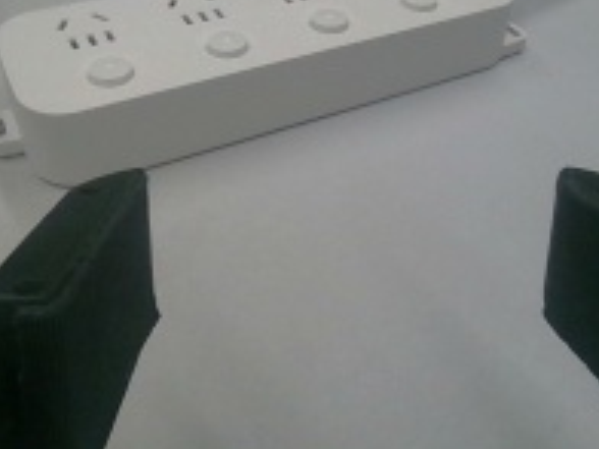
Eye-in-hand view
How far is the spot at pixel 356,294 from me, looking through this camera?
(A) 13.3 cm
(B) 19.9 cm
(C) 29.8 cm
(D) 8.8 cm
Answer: (B)
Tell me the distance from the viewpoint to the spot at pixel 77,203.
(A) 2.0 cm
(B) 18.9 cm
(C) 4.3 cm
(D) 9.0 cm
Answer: (D)
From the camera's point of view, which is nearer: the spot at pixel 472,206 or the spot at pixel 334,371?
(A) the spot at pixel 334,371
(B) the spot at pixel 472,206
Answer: (A)
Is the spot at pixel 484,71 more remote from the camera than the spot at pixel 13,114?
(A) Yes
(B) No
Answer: (A)
